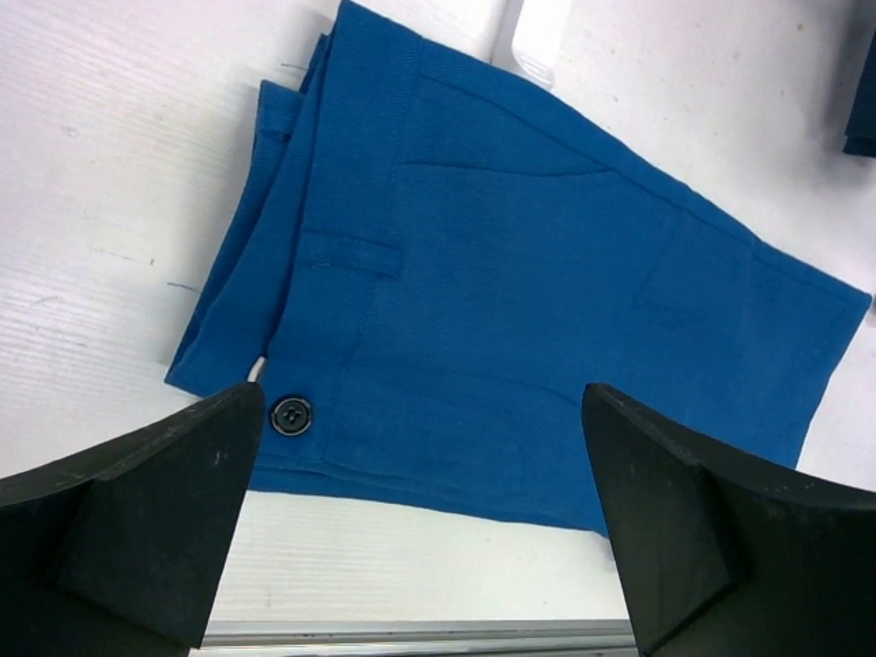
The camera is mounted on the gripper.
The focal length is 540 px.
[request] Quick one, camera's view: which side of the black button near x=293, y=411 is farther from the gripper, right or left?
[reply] left
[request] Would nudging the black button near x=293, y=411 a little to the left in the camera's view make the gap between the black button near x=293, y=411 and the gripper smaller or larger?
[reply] larger
